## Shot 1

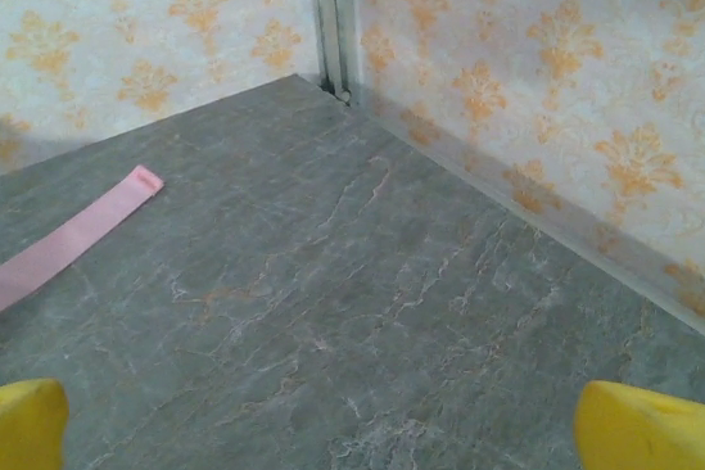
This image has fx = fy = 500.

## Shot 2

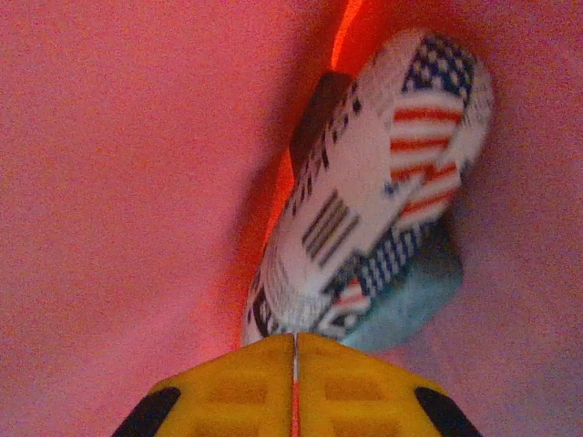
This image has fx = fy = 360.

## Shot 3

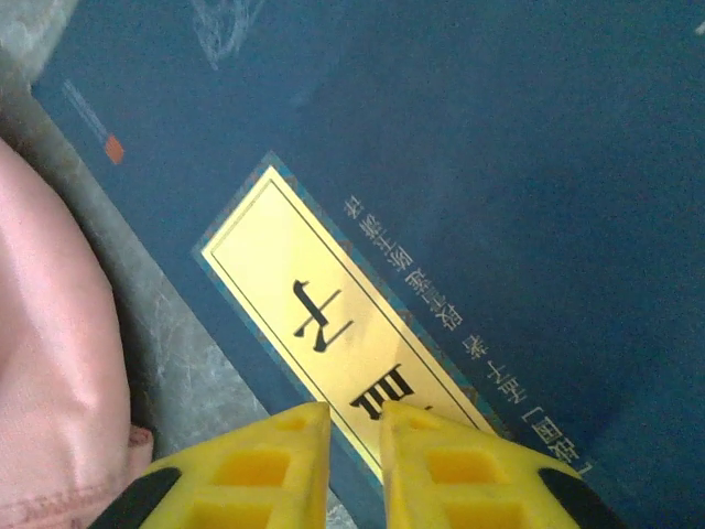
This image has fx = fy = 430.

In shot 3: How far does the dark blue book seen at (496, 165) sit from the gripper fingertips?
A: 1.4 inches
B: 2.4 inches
B
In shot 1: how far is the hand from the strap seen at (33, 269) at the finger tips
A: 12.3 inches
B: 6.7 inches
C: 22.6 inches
A
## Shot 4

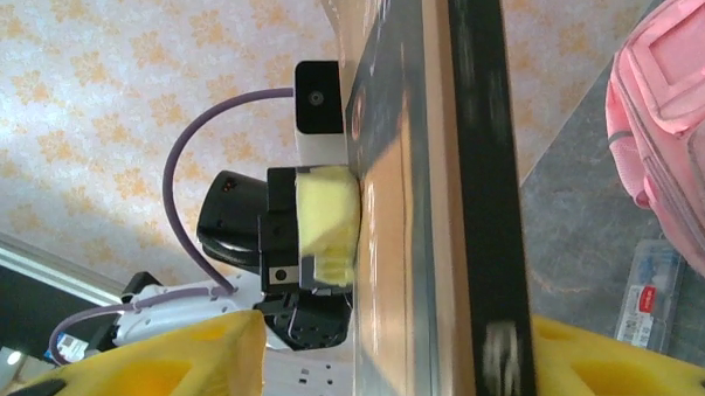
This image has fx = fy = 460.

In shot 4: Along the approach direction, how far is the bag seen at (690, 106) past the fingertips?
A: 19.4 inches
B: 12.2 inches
B
